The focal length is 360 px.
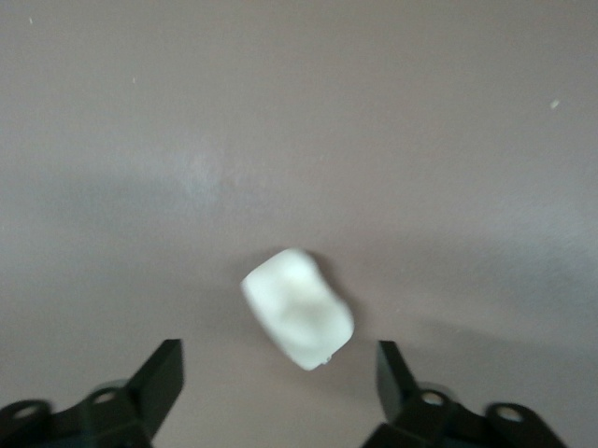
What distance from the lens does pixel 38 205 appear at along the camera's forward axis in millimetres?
252

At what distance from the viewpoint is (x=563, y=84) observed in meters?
0.199

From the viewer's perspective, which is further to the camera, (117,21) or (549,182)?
(117,21)

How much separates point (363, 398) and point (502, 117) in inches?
7.29

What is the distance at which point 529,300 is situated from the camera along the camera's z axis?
20.5 centimetres

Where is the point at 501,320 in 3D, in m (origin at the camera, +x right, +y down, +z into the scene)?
(0.115, 0.054, 0.208)

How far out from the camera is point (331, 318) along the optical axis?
0.218m

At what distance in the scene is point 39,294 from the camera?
254 millimetres

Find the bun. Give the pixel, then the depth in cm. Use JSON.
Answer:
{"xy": [299, 308], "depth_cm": 21.9}

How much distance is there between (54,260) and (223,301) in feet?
0.416

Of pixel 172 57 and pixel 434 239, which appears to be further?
pixel 172 57

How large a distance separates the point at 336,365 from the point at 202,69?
20.6 cm

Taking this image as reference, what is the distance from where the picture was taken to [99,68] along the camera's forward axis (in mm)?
243

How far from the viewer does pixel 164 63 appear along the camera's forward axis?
23.5 centimetres

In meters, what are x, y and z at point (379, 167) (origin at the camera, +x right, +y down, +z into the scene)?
(0.046, -0.036, 0.216)

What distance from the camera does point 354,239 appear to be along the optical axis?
8.64 inches

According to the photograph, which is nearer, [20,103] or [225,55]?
[225,55]

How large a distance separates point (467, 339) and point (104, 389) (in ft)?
0.616

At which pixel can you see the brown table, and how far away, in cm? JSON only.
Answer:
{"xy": [299, 112], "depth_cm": 22.2}
